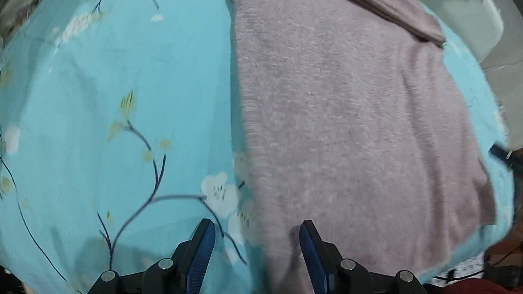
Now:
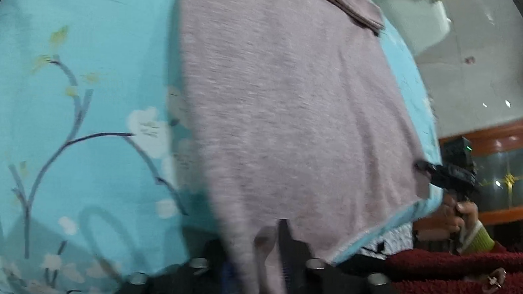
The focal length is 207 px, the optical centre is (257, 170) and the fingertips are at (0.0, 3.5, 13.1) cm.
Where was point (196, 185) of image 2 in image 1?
[256, 239]
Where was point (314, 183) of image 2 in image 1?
[372, 233]
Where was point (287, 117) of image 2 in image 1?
[349, 171]
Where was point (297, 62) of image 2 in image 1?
[359, 107]
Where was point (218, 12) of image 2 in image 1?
[277, 64]
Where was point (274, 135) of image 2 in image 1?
[334, 192]
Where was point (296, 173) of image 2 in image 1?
[353, 225]
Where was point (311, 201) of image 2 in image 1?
[367, 250]
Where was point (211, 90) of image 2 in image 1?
[272, 153]
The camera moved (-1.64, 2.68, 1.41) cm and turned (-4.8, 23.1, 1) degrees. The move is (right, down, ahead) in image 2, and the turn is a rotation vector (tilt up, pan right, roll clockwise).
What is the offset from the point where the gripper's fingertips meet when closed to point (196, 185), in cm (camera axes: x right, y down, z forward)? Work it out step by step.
In image 1: (256, 239)
Lens distortion: small
Corrected for the turn = (256, 239) rotated by (4.8, -23.1, -1) degrees = (170, 226)
Parallax in y = 226 - 185 = 41 px
Pixels from centre = 226 - 170 = 56 px
Depth = (focal length * move down - pixels from centre * move ahead) / parallax = (207 * 2.68 - 56 * 1.41) / 41 = (554.76 - 78.96) / 41 = 475.8 / 41 = 11.6 cm
Right of the camera = (x - centre x) * depth / focal length = (196 - 257) * 11.6 / 207 = -3.4 cm
Down from the camera = (y - centre y) * depth / focal length = (185 - 170) * 11.6 / 207 = 0.8 cm
From the fingertips = (right, down, depth) - fingertips = (-3.4, 0.8, 11.6) - (0.0, 3.5, 13.1) = (-3.4, -2.7, -1.5) cm
If I closed now, would that point be between the fingertips? no
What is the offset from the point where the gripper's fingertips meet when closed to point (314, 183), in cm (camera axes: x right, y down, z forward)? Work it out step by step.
In image 1: (372, 233)
Lens distortion: too large to triangulate
Depth ~ 15.8 cm
Right of the camera = (x - centre x) * depth / focal length = (314 - 257) * 15.8 / 207 = 4.4 cm
Down from the camera = (y - centre y) * depth / focal length = (183 - 170) * 15.8 / 207 = 1.0 cm
From the fingertips = (right, down, depth) - fingertips = (4.4, 1.0, 15.8) - (0.0, 3.5, 13.1) = (4.4, -2.5, 2.7) cm
If I closed now, would that point be between the fingertips? no
